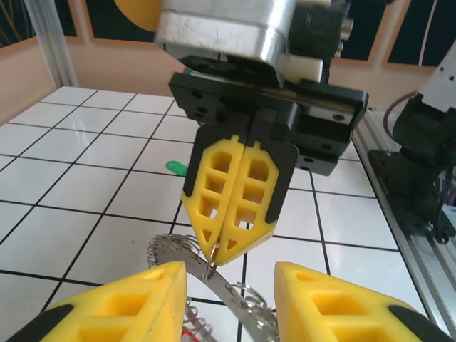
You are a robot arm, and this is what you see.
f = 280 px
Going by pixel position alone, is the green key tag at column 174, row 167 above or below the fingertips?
above
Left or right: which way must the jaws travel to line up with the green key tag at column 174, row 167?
left
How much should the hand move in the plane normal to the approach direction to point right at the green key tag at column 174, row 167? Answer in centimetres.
left 9.0 centimetres; down 13.0 centimetres
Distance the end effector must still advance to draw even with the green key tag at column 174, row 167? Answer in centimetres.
35.9 centimetres
